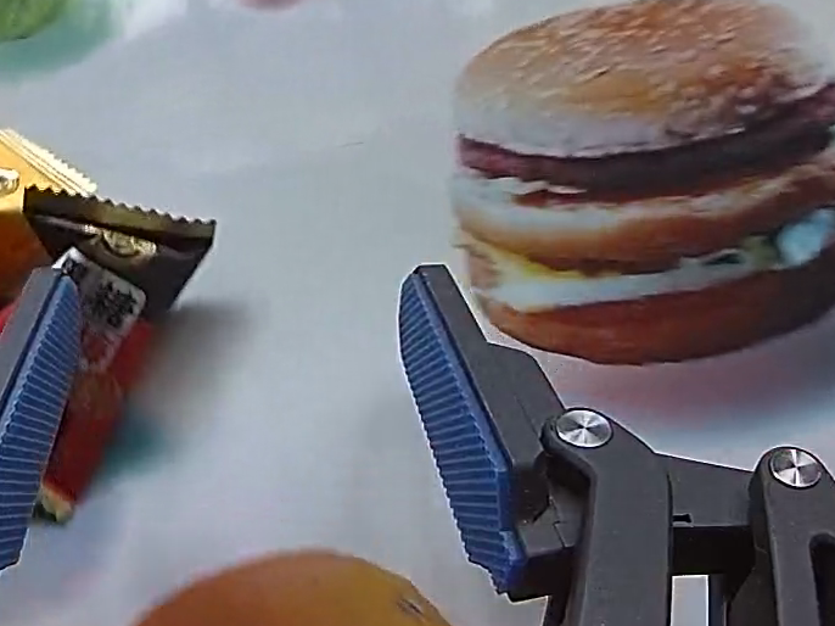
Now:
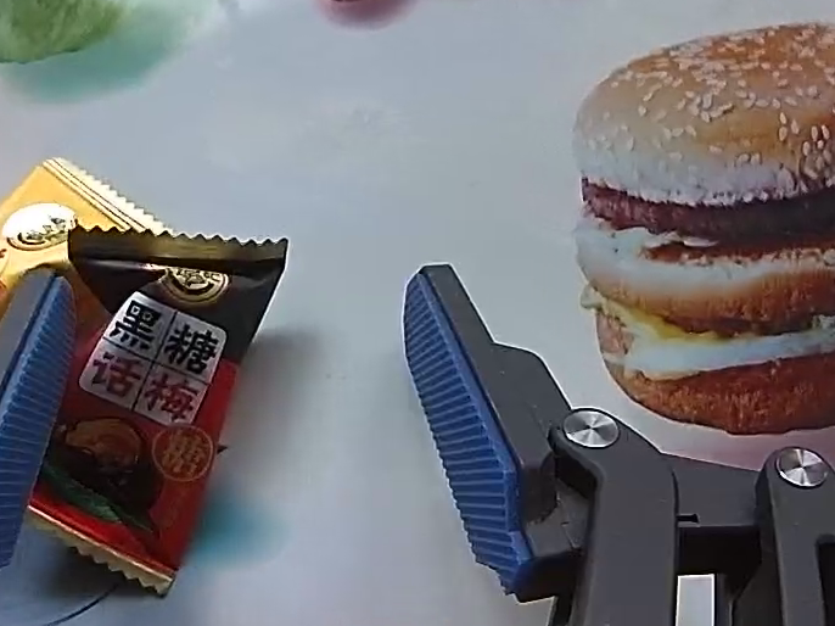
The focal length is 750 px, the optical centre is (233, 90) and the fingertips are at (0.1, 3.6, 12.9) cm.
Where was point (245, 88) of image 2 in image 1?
[171, 66]
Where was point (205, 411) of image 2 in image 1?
[118, 360]
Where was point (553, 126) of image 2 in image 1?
[438, 89]
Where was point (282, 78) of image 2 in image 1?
[204, 56]
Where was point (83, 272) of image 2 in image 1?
[36, 226]
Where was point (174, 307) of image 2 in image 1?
[102, 266]
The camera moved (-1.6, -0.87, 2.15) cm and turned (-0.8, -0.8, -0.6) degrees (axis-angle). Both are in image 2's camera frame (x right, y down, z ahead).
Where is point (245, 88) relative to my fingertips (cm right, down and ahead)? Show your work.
Same point in image 1: (171, 66)
Lens distortion: small
With the camera's turn undone = (171, 66) rotated by (0.8, 0.8, 0.6) degrees = (182, 55)
Disparity in x = 182 − 245 = -63 px
Pixels from centre = 182 − 233 = -51 px
Depth = (focal length × move right − pixels from centre × move ahead) ÷ disparity = (750 × (-1.6) − (-51) × 2.15) ÷ (-63) = (-1200 − (-109.65)) ÷ (-63) = -1090.35 ÷ (-63) = 17.3 cm
Right of the camera = (x − centre x) × depth ÷ focal length = (245 − 233) × 17.3 ÷ 750 = 0.3 cm
Down from the camera = (y − centre y) × depth ÷ focal length = (88 − 90) × 17.3 ÷ 750 = 0.0 cm
From the fingertips = (right, down, depth) − fingertips = (0.3, 0.0, 17.3) − (0.1, 3.6, 12.9) = (0.2, -3.6, 4.4) cm
Would closing now pinch that exact spot? no
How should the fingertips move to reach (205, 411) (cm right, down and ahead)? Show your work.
Same point in image 1: (118, 360)
Lens distortion: too large to triangulate
Estimated depth ≈ 11.8 cm
Right of the camera ≈ -0.5 cm
Down from the camera ≈ 5.4 cm
From the fingertips = (right, down, depth) − fingertips = (-0.5, 5.4, 11.8) − (0.1, 3.6, 12.9) = (-0.6, 1.8, -1.1) cm
Would closing now pinch that exact spot? maybe
